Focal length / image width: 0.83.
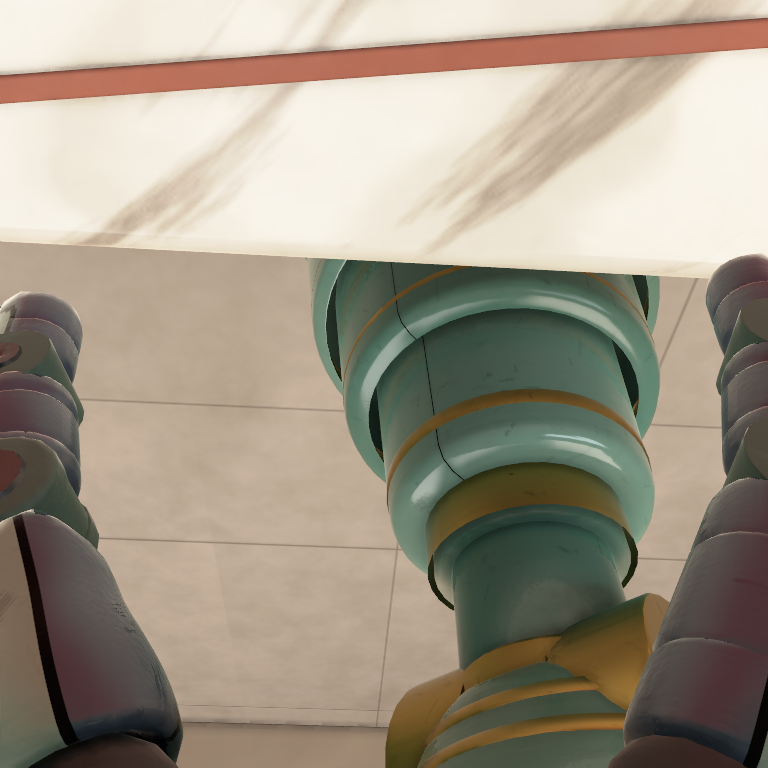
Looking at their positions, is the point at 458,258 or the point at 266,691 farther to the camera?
the point at 266,691

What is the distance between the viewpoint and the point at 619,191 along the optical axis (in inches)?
8.65

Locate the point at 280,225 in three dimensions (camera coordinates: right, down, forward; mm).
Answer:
(-37, -56, 228)

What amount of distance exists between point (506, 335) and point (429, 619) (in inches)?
60.70

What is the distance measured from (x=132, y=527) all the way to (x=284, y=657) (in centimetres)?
69.1

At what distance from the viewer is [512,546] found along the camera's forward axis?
1.112 feet

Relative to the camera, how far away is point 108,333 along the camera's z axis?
1.167m

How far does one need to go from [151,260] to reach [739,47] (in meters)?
1.015

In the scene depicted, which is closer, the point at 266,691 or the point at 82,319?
the point at 82,319

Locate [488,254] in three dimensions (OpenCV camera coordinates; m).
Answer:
(0.038, -0.047, 0.236)

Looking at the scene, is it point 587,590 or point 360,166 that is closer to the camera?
point 360,166

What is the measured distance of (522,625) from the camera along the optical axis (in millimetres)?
305

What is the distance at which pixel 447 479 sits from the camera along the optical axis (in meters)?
0.371

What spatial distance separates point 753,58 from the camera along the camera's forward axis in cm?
19.3

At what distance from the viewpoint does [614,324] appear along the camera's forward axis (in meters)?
0.421

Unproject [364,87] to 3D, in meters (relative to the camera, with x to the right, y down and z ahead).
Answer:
(-0.006, -0.091, 0.199)

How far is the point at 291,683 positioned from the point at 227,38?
213.6cm

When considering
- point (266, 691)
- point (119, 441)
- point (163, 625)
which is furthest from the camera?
point (266, 691)

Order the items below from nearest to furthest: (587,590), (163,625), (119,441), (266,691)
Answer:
(587,590), (119,441), (163,625), (266,691)

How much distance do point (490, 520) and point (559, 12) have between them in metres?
0.242

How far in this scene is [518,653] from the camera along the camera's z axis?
292mm

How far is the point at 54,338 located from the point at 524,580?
0.283m

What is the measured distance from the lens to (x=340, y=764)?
214.1 centimetres
